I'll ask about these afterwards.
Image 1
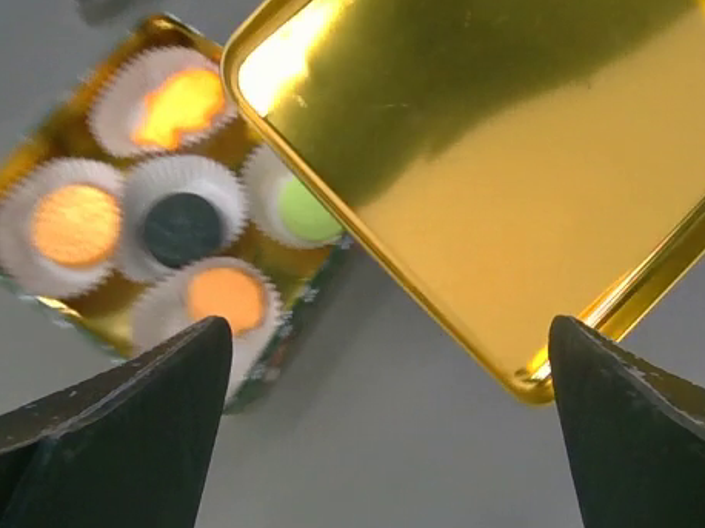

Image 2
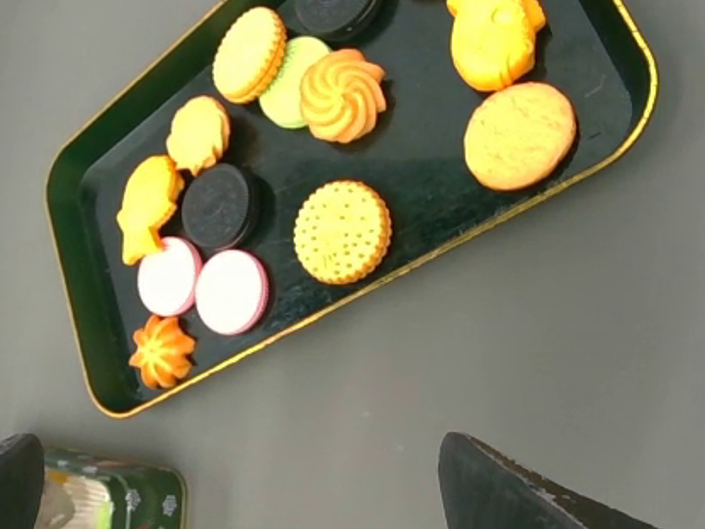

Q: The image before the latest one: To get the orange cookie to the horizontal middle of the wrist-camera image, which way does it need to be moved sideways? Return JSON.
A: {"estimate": "right"}
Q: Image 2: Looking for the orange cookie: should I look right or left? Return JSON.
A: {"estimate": "right"}
